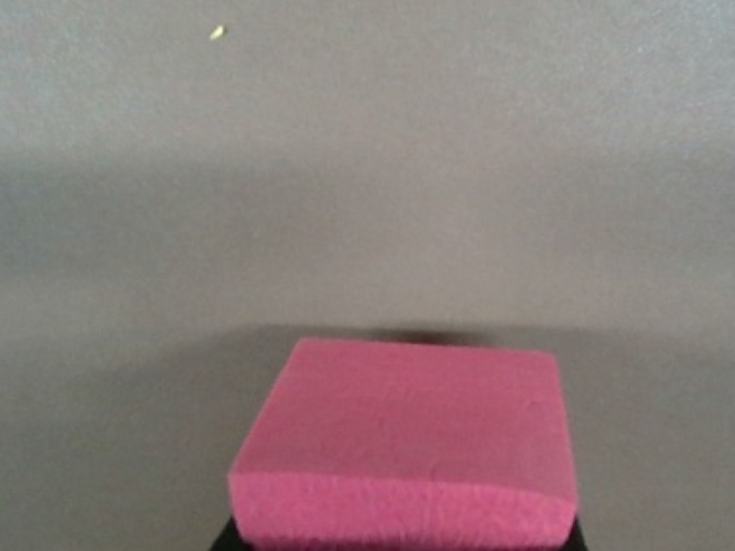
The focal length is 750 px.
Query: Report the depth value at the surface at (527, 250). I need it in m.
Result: 0.204 metres
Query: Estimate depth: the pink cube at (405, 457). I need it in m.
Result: 0.135 metres
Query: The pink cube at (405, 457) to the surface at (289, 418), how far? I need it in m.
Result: 0.027 metres
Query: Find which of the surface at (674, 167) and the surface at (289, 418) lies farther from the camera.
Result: the surface at (674, 167)
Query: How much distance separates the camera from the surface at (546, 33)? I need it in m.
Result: 0.193 metres
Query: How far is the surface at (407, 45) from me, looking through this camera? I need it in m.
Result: 0.196 metres
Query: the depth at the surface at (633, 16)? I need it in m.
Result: 0.190 metres
